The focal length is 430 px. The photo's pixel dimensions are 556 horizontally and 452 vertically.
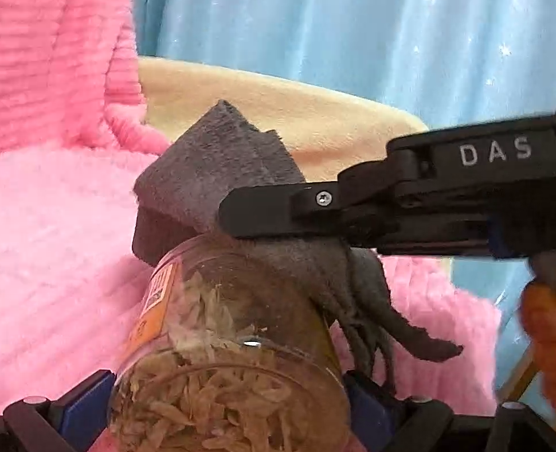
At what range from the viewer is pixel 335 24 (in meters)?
0.759

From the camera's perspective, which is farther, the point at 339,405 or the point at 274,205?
the point at 274,205

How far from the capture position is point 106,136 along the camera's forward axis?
0.707 meters

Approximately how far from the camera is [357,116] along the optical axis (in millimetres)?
649

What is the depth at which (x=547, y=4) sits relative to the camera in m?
0.662

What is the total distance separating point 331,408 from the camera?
12.3cm

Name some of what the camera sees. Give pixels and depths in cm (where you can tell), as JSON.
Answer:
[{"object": "cream cloth", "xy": [287, 99], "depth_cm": 67.0}, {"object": "grey cloth", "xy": [218, 174]}, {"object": "clear plastic jar", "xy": [230, 363]}]

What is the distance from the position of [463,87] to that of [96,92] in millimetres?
639

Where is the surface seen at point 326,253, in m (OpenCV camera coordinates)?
(0.019, 0.010, 0.174)

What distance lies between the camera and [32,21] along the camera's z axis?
1.548 ft

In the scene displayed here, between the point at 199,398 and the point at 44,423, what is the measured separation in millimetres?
48

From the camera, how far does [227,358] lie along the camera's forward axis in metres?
0.118

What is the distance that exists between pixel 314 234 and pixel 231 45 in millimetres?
718

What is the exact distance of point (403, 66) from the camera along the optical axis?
2.483 feet

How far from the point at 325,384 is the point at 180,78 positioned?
0.670 m

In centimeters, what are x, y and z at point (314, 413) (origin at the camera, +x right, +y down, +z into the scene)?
(1.2, 5.4, 12.2)

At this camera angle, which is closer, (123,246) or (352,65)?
(123,246)

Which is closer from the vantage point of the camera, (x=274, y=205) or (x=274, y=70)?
(x=274, y=205)
